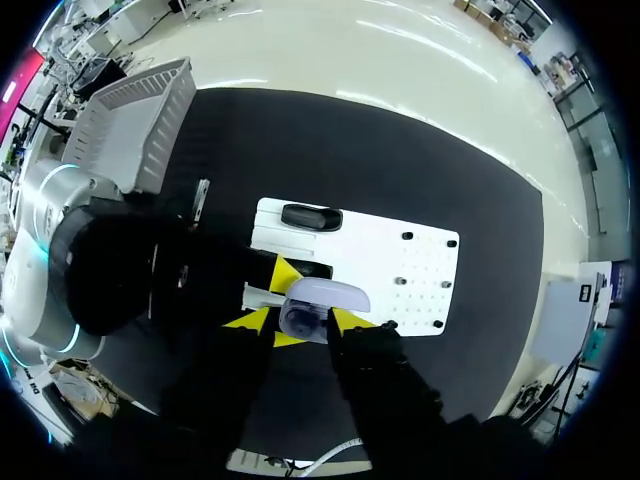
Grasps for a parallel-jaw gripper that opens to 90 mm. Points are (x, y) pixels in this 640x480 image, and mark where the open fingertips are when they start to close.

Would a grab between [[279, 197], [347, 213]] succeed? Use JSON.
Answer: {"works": false, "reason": "slips"}

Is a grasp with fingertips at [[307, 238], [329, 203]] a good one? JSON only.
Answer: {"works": false, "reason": "blocked"}

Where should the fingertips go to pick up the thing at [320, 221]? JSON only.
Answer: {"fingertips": [[278, 212], [343, 227]]}

